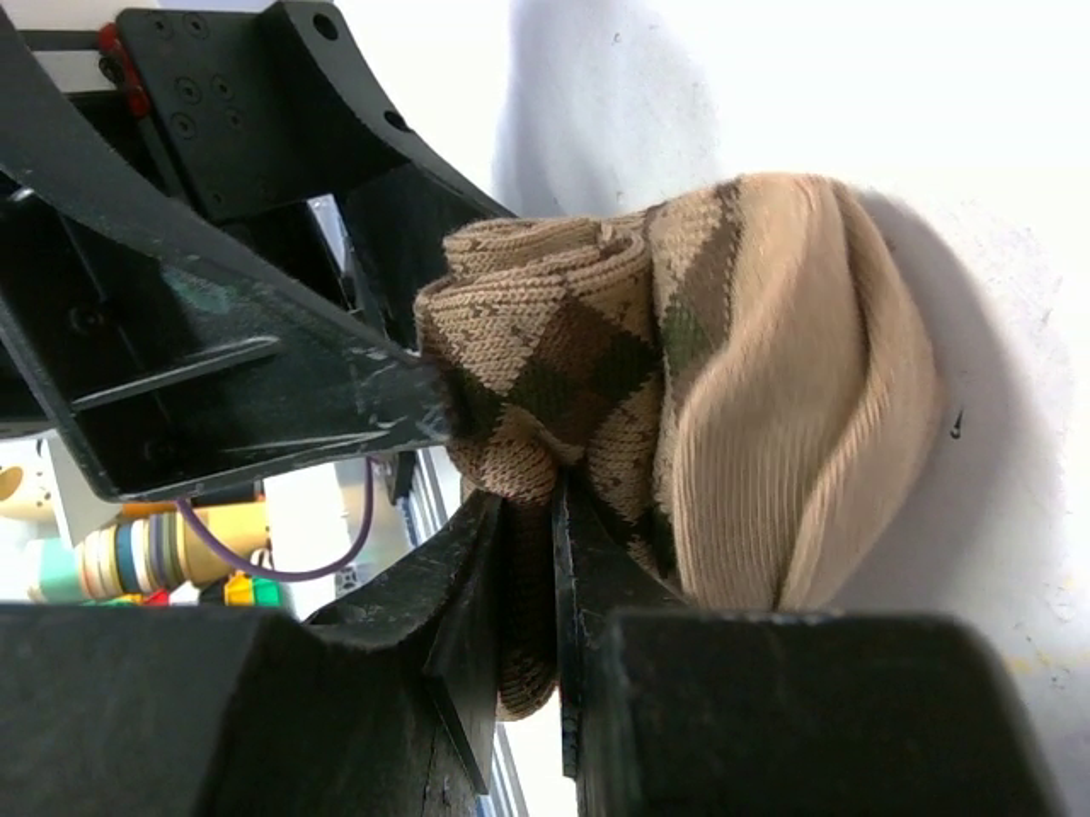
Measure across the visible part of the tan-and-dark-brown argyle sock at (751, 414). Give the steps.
Actual size ~ 8.2 cm
Endpoints: (465, 477), (936, 375)
Apparent size = sqrt((936 - 465)**2 + (477 - 375)**2) = 482 px
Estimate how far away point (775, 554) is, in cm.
9.6
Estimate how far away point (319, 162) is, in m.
0.187
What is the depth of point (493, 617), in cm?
7.7
